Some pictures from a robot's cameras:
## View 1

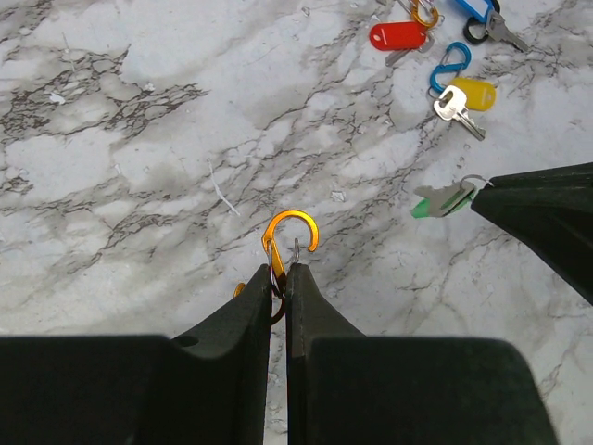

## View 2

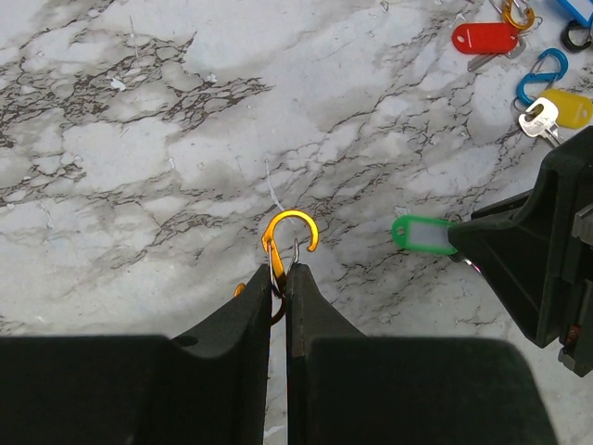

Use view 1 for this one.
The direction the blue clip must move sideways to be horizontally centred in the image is left.
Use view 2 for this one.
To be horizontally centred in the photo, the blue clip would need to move left.
